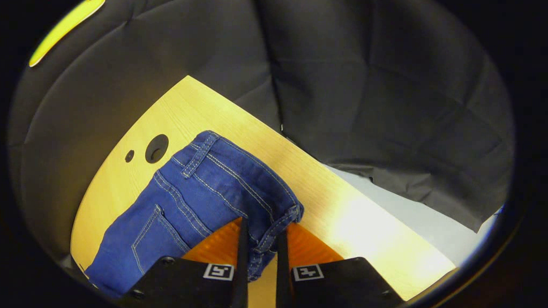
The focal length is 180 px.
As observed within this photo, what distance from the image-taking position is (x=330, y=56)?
1.084ft

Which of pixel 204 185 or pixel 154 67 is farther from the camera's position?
pixel 154 67

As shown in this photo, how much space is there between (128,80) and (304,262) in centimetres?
42.6

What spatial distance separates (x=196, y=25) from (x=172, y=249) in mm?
460

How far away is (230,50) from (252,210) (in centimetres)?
43.1

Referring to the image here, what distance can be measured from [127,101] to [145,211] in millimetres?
289

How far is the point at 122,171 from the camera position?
244 millimetres

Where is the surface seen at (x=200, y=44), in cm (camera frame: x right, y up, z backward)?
(-16.6, 29.4, -29.6)

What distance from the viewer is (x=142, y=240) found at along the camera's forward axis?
14.0cm

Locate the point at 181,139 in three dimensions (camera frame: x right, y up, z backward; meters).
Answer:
(-0.149, 0.027, -0.248)

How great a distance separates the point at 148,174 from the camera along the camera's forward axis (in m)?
0.224

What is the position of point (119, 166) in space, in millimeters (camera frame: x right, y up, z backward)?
(-329, -34, -253)

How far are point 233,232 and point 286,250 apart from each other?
4.1cm

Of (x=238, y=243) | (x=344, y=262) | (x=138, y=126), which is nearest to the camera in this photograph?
(x=344, y=262)

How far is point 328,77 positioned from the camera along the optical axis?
38.9 cm

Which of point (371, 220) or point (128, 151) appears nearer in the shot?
point (371, 220)

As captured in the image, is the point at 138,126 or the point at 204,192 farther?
the point at 138,126

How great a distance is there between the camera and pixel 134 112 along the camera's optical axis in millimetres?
296

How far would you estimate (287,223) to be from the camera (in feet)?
0.400

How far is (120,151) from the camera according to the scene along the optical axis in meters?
0.277

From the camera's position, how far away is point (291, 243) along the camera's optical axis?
0.304 ft

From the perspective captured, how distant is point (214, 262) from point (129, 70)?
0.393 metres

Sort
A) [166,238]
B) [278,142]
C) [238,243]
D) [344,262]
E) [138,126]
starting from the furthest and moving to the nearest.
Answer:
[138,126], [278,142], [166,238], [238,243], [344,262]
